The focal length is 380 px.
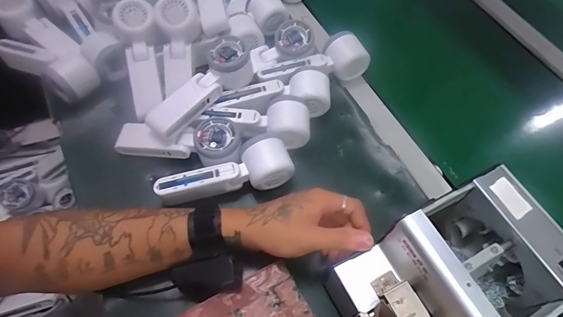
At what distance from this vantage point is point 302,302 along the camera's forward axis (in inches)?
15.20

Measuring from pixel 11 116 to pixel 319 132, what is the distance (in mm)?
586

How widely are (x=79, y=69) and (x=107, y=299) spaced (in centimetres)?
30.6

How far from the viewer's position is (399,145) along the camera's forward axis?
54.3 cm

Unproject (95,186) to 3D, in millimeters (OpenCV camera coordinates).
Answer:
(-272, 41, 553)

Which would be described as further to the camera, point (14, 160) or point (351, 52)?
point (14, 160)

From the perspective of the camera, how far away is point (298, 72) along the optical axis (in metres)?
0.53

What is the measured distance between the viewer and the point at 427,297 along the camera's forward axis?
0.35m

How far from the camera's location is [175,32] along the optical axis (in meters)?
0.50

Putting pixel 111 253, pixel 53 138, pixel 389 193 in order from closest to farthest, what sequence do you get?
1. pixel 111 253
2. pixel 389 193
3. pixel 53 138

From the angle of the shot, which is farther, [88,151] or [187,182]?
[88,151]

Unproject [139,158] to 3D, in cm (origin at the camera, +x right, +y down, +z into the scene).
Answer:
(-20.3, 0.0, 54.3)

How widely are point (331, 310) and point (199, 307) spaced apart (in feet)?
0.48

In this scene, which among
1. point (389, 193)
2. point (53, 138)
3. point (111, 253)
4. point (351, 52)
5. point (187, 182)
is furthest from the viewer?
point (53, 138)

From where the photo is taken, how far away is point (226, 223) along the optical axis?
398 millimetres

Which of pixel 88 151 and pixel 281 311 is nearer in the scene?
pixel 281 311

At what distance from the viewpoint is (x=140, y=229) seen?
0.39 metres

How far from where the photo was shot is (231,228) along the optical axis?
0.40 m

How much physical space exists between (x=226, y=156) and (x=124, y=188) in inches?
7.71

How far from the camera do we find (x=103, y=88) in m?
0.54

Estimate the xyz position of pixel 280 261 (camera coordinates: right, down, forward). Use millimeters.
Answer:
(-1, 111, 408)

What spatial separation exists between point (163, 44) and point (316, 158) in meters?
0.26

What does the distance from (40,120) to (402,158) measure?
663 mm
